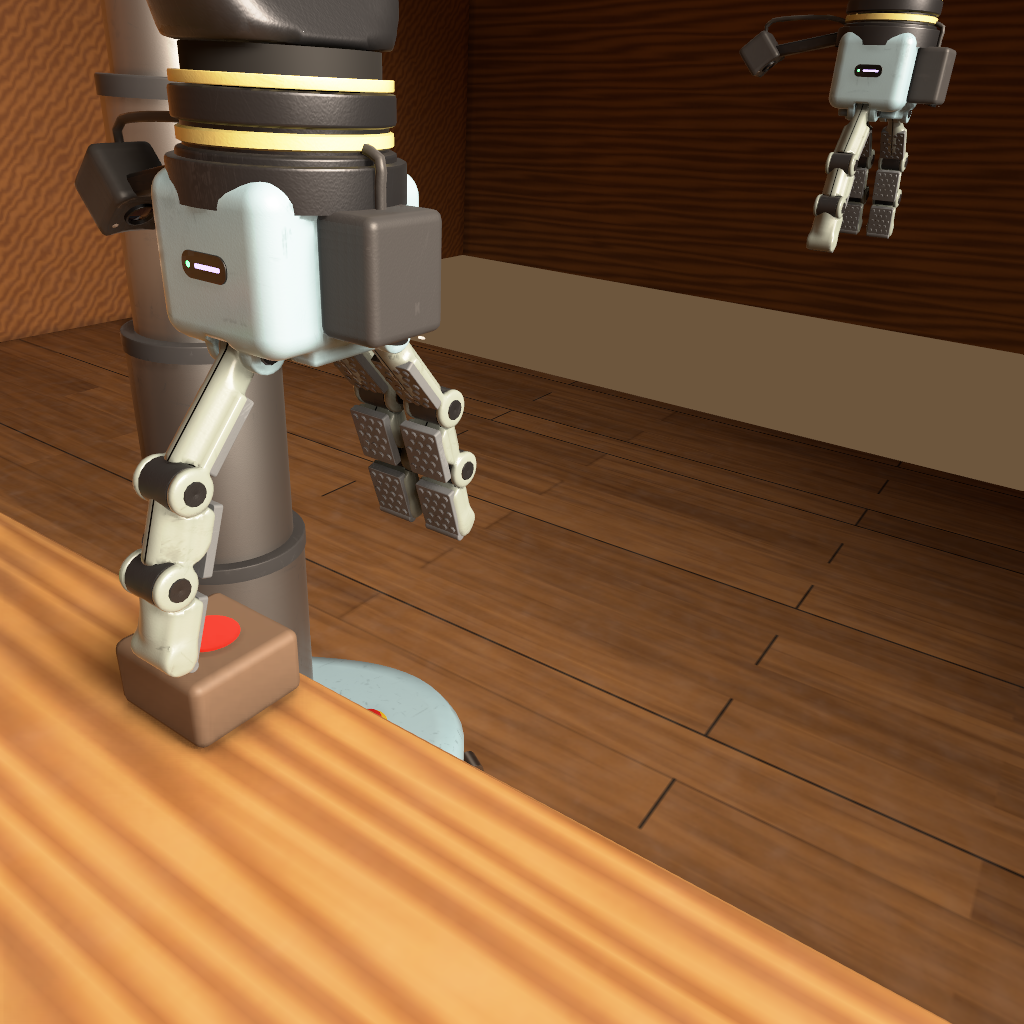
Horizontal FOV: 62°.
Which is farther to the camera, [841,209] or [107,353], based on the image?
[107,353]

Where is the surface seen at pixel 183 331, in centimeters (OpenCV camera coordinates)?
(-10.0, -5.5, 25.8)

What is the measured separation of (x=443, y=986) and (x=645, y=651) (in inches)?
59.58

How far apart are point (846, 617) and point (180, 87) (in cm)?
186.0

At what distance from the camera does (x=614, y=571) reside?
6.512 feet

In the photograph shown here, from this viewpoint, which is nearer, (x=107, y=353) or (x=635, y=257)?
(x=107, y=353)

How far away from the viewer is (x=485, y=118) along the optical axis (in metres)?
5.185

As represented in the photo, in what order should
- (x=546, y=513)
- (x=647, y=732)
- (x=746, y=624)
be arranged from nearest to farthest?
(x=647, y=732) → (x=746, y=624) → (x=546, y=513)

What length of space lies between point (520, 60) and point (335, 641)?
4.361 metres

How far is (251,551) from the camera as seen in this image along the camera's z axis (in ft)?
2.755

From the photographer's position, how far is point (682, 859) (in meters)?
1.242

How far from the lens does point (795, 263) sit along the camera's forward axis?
445.9cm

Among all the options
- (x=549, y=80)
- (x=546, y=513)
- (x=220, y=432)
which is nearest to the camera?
(x=220, y=432)

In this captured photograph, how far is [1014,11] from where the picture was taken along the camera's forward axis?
3.606 meters

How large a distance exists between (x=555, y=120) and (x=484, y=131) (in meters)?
0.513

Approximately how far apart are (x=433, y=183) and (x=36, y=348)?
2.701 m

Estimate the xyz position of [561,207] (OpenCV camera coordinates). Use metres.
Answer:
(0.298, -1.834, 5.104)

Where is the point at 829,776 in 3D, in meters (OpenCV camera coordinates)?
(0.529, 0.441, 1.413)

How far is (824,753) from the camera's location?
146.2cm

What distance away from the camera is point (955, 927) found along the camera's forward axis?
3.814ft

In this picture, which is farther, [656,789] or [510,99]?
[510,99]

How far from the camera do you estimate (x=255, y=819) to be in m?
0.274

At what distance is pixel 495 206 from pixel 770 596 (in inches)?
161.37
